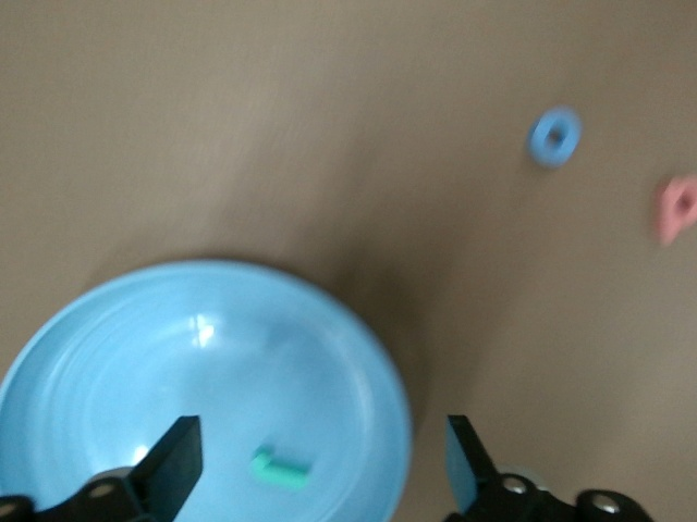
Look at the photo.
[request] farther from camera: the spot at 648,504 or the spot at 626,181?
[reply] The spot at 648,504.
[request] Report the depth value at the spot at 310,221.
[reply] 21.4 cm.
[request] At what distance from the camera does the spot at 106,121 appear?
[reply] 19.5 cm.
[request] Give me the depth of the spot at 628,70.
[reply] 21.9 cm.
